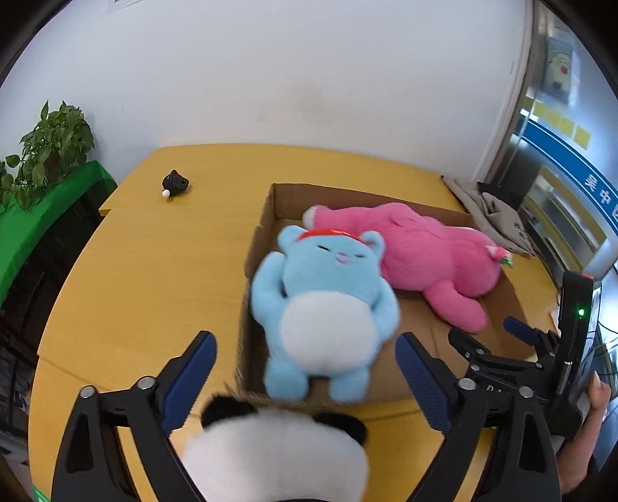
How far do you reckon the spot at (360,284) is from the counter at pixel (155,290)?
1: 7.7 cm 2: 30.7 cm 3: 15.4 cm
2: 30.7 cm
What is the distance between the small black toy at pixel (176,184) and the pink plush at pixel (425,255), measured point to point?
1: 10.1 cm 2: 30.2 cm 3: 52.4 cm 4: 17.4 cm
3: 52.4 cm
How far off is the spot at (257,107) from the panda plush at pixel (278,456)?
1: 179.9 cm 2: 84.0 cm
2: 84.0 cm
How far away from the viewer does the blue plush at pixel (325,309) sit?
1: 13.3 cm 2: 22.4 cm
2: 22.4 cm
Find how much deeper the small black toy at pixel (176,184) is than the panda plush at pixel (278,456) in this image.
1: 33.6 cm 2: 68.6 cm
1: 33.6 cm
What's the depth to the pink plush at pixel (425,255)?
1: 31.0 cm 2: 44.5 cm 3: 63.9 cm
1: 31.0 cm
